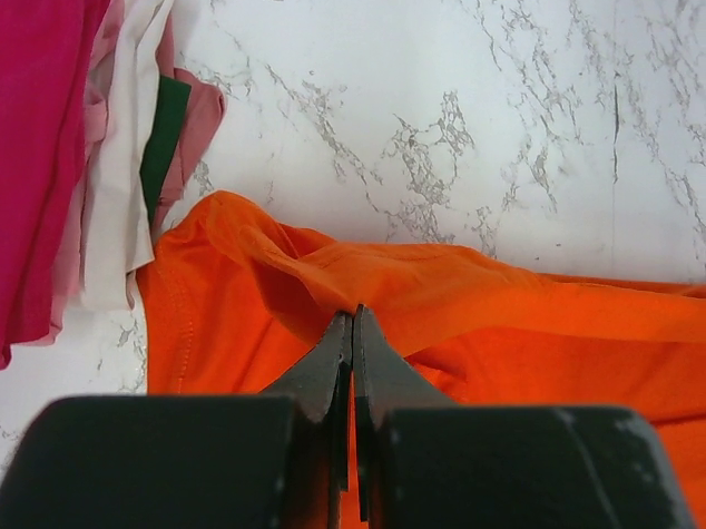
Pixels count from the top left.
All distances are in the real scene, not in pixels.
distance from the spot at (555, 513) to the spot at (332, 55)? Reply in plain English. Around 34.6 cm.
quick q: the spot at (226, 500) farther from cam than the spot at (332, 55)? no
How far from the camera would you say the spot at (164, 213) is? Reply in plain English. 28.7 cm, roughly.
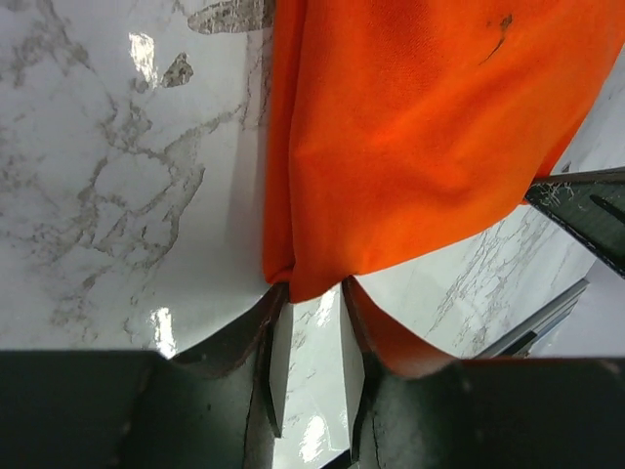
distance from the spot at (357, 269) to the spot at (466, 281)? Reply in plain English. Around 15.4 cm.
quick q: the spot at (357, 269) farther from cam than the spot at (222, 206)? yes
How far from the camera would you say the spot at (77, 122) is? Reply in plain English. 8.1 cm, roughly.
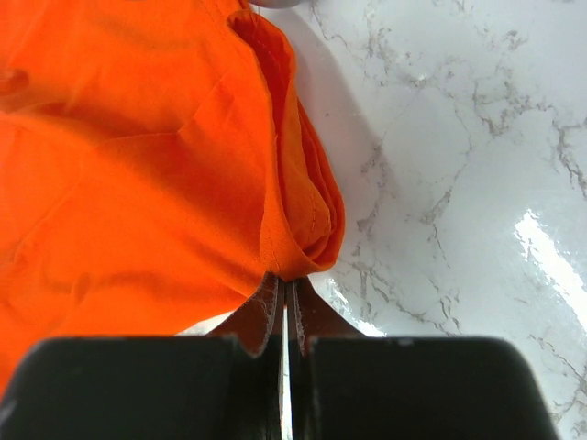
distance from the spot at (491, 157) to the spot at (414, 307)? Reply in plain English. Around 6.7 cm.
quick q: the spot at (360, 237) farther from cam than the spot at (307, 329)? yes
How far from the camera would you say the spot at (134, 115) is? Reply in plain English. 21.0 cm, roughly.
